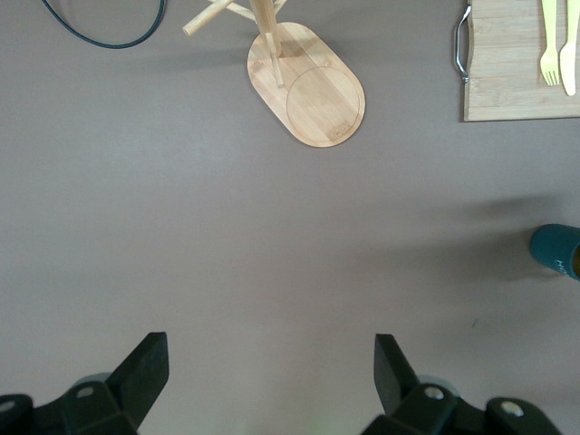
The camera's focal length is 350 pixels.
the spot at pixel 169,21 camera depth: 0.573 metres.
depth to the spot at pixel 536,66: 0.554 metres.
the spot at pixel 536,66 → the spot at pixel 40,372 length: 1.037 metres.
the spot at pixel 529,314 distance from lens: 0.636 metres.
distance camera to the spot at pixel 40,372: 0.676 metres.
